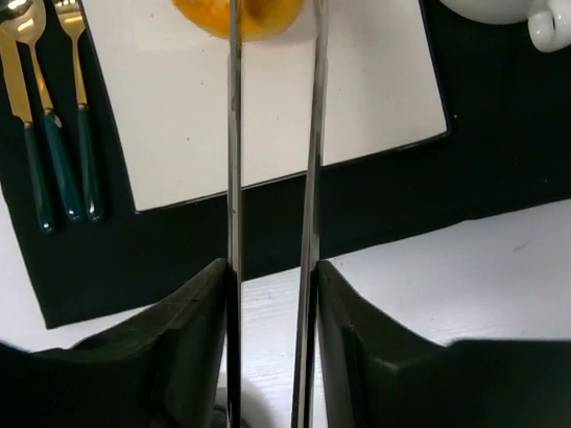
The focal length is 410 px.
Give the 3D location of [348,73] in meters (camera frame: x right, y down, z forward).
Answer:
(0.039, -0.086, 0.252)

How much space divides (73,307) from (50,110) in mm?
150

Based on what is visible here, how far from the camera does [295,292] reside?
0.972ft

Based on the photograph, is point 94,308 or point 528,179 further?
point 94,308

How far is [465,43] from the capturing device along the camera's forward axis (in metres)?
0.24

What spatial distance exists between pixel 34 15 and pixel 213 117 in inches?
5.97

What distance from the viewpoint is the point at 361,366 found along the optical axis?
0.06 m

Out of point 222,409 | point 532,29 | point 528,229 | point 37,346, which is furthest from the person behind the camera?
point 37,346

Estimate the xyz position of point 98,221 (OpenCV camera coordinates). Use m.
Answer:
(-0.138, 0.006, 0.302)

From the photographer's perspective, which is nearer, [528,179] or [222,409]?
[528,179]

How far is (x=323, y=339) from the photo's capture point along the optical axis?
0.12 metres

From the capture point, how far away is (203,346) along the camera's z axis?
104 mm

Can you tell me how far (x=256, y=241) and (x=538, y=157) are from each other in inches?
7.14

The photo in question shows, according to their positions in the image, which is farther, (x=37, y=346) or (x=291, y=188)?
(x=37, y=346)

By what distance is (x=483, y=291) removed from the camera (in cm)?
27.3

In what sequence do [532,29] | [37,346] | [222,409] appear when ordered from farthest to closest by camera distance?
[37,346] > [222,409] > [532,29]

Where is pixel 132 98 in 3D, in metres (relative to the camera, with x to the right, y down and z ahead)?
(-0.105, -0.079, 0.280)

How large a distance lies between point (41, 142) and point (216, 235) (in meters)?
0.15

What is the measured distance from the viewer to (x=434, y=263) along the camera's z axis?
0.28 metres

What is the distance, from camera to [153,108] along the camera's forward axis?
0.28m

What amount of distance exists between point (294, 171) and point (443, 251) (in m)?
0.11

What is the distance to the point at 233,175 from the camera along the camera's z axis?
27.0 centimetres

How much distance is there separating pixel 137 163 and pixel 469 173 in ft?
0.71
